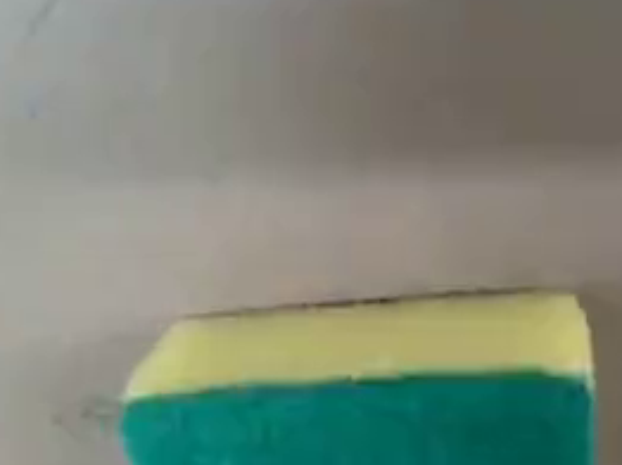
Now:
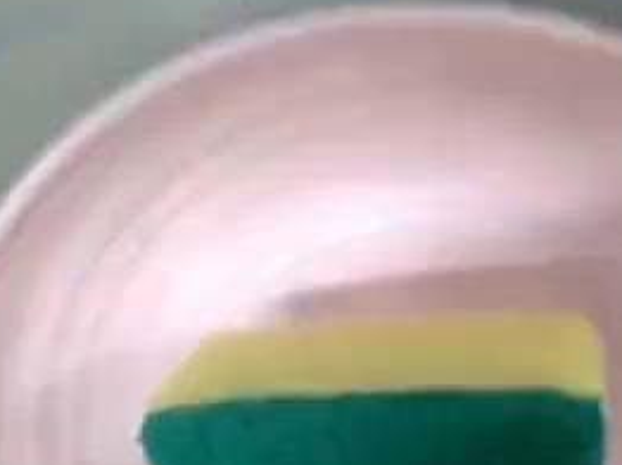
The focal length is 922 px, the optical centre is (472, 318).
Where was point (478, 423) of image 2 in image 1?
moved
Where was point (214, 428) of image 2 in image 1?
moved
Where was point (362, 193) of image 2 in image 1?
out of view
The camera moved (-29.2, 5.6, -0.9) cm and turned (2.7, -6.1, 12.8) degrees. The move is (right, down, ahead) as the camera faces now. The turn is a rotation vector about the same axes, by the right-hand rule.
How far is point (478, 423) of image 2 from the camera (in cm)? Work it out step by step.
In image 1: it moved, so can't triangulate
Estimated depth ≈ 12.4 cm
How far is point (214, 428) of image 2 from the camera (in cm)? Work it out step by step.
In image 1: it moved, so can't triangulate
Estimated depth ≈ 12.5 cm
